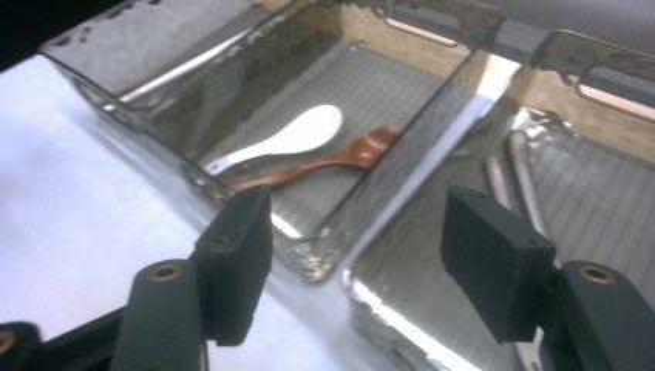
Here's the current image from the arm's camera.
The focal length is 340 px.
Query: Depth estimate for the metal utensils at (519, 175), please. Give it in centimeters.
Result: Looks like 26.3 cm.
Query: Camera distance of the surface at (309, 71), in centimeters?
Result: The camera is 36.3 cm from the surface at (309, 71).
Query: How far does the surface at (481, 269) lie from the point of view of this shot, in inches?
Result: Roughly 3.2 in.
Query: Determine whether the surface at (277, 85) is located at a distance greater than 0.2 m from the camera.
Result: yep
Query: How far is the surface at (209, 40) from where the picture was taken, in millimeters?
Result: Its depth is about 416 mm.
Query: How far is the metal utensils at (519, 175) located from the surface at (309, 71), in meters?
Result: 0.229 m
